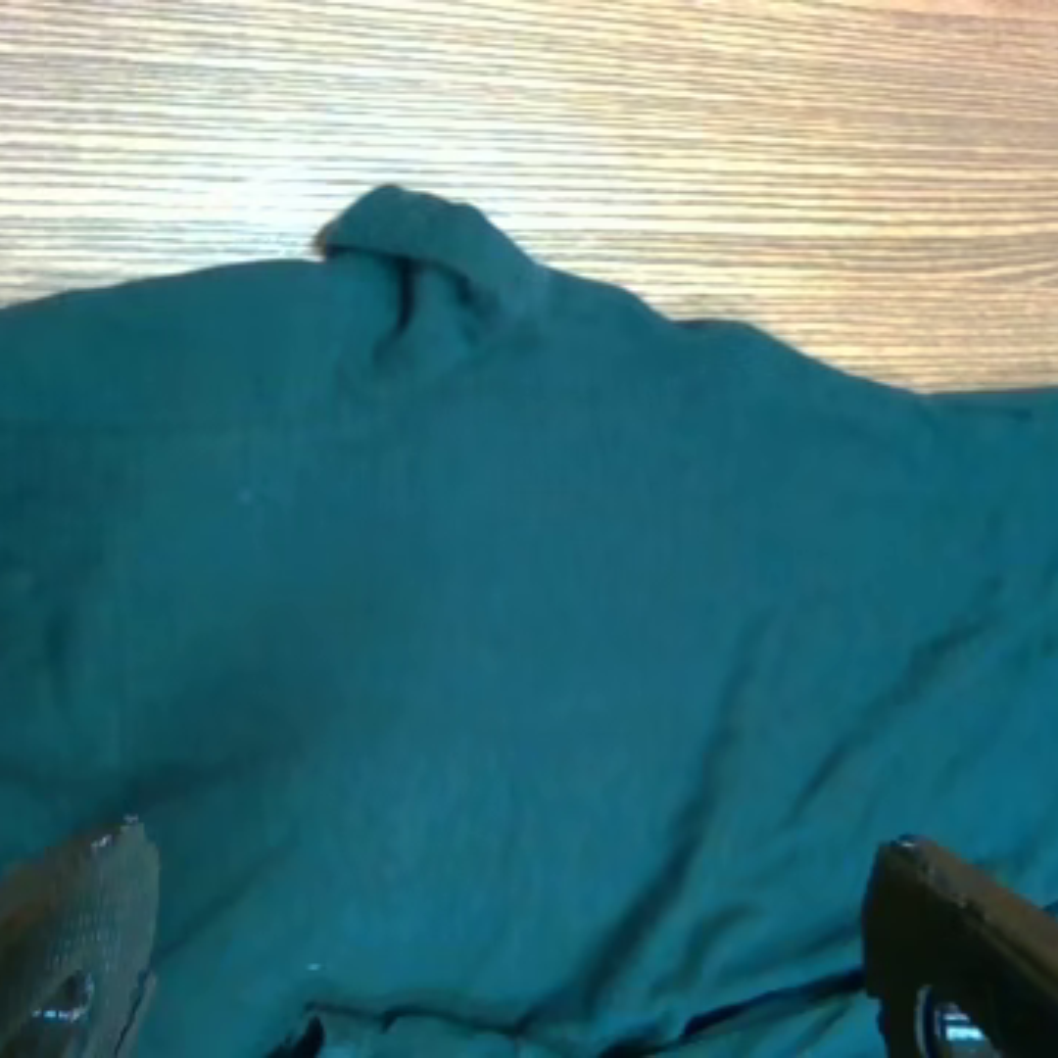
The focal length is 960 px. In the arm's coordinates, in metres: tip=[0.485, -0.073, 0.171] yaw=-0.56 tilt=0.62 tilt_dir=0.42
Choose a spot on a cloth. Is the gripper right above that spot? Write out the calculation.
Cloth: at (374, 559)
Where the gripper would land: (274, 681)
Error right in the picture ≈ 0.026 m
Error up in the picture ≈ 0.033 m
Picture right, in the arm's axes = (cos(yaw), sin(yaw)) = (cos(-0.56), sin(-0.56)) = (0.847, -0.531)
Picture up, in the arm's axes = (-sin(yaw), cos(yaw)) = (0.531, 0.847)
Move = error right · picture right + error up · picture up = 0.026 · (0.847, -0.531) + 0.033 · (0.531, 0.847) = (0.040, 0.014) m
Goal = tip + move = (0.485, -0.073) + (0.040, 0.014) = (0.525, -0.059) m
Length of the move = √(0.040² + 0.014²) = 0.042 m
Lined up (within 0.02 m)? 0.042 ≥ 0.02, so no
